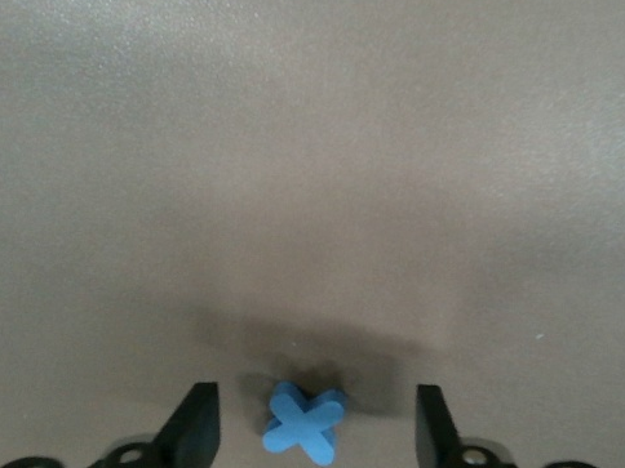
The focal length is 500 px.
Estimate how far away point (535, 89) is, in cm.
14.7
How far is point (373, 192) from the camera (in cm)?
15.4
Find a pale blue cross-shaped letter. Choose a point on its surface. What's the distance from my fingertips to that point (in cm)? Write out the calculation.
Where the fingertips would meet: at (316, 425), depth ≈ 16.4 cm
Pale blue cross-shaped letter: at (301, 423), depth ≈ 16.2 cm
Forward = object depth - fingertip depth = 16.2 - 16.4 = -0.2 cm
Right of the fingertips ≈ -0.5 cm
Down from the fingertips ≈ -0.1 cm
Straight-line distance = √(forward² + right² + down²) = √((-0.2)² + (-0.5)² + (-0.1)²) = 0.5 cm
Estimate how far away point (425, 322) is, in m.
0.162
